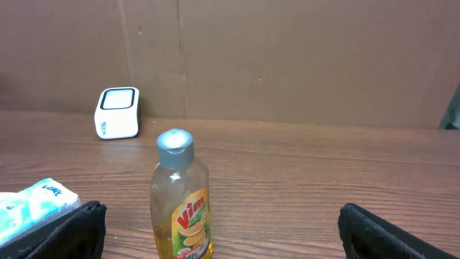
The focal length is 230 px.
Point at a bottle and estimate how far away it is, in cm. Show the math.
Pixel: (180, 195)
Edges: (150, 196), (208, 192)
Apparent size = sqrt((208 - 150)^2 + (196 - 192)^2) = 58 px
Actual size: about 5.3 cm
Distance = focal length * actual size / apparent size = 230 * 5.3 / 58 = 21.0 cm
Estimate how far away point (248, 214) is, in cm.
33.3
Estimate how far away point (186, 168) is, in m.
0.20
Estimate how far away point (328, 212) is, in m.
0.34
